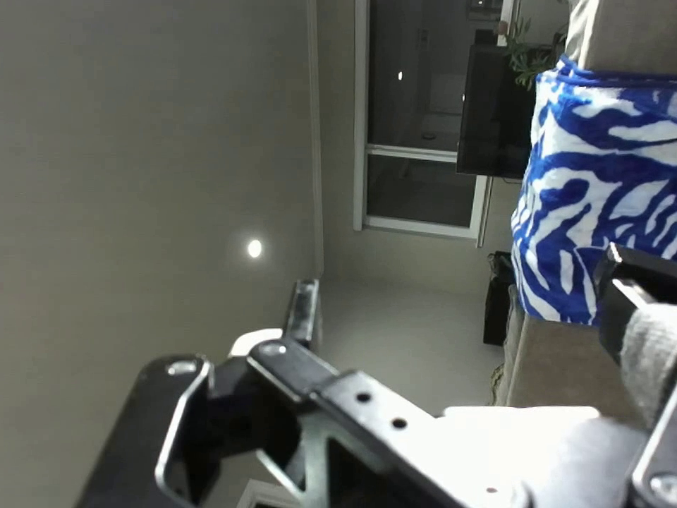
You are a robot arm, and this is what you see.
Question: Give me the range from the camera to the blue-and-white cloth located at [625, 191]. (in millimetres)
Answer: Maybe 1081 mm.

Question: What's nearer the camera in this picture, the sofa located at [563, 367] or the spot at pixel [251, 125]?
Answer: That's the sofa located at [563, 367].

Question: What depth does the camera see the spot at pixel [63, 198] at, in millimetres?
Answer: The spot at pixel [63, 198] sits about 1971 mm away.

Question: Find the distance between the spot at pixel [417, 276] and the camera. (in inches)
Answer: It's roughly 189.6 in from the lens.

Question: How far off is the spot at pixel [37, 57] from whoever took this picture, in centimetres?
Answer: Maybe 177.9 cm.

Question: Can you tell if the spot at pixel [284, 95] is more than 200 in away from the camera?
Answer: Nope

